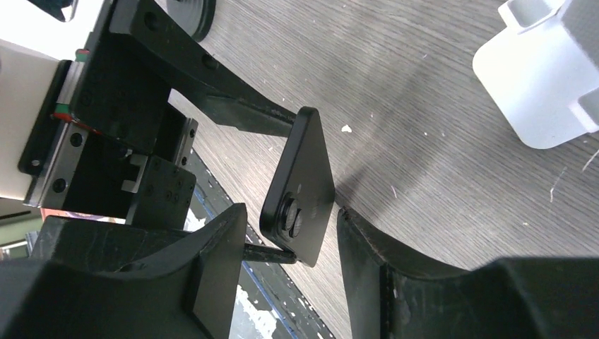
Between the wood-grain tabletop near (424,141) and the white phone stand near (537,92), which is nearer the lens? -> The white phone stand
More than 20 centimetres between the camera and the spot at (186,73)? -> Nope
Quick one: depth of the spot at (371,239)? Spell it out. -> Ten centimetres
